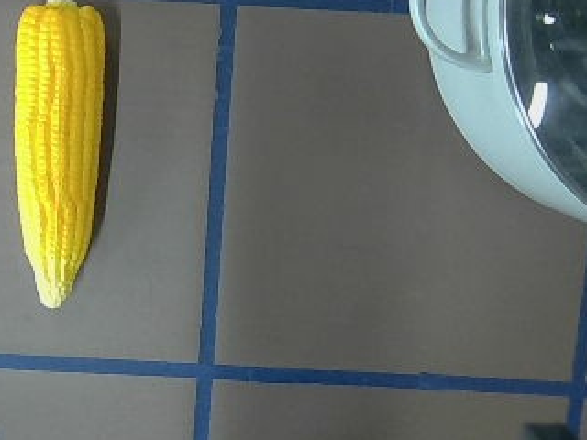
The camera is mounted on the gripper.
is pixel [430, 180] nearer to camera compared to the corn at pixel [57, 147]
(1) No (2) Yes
1
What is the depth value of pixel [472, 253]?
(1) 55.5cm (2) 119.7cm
1
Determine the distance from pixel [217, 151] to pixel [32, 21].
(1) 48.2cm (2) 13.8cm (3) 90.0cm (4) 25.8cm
2
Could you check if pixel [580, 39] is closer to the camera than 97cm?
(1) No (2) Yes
2
